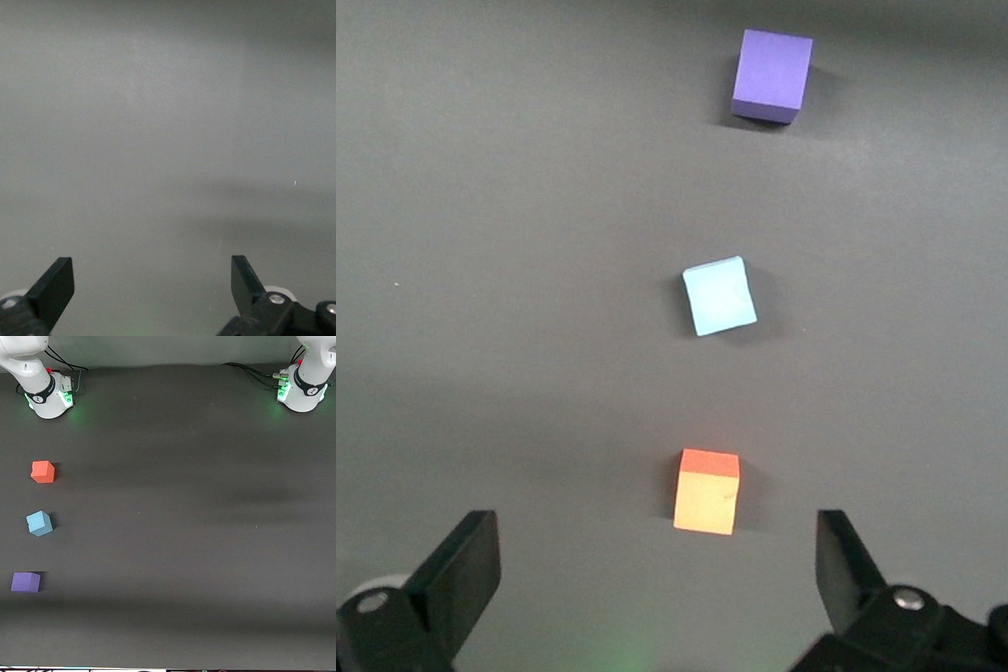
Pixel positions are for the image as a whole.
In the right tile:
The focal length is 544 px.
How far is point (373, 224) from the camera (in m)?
0.584
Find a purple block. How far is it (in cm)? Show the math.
Position in the image: (770, 74)
Edges: (736, 70), (805, 83)
Span in the image = √((805 − 736)² + (83 − 70)²) = 70 px
Real span ≈ 6.2 cm
Distance from the camera = focal length × real span / span in the image = 544 × 6.2 / 70 = 48.2 cm
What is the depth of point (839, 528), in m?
0.136
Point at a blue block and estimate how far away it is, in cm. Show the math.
Position in the image: (720, 297)
Edges: (711, 263), (728, 329)
Span in the image = √((728 − 711)² + (329 − 263)²) = 68 px
Real span ≈ 6.5 cm
Distance from the camera = focal length × real span / span in the image = 544 × 6.5 / 68 = 52.0 cm
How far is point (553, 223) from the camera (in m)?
0.570
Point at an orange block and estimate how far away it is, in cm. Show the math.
Position in the image: (707, 495)
Edges: (702, 532), (712, 450)
Span in the image = √((712 − 702)² + (532 − 450)²) = 83 px
Real span ≈ 8.6 cm
Distance from the camera = focal length × real span / span in the image = 544 × 8.6 / 83 = 56.4 cm
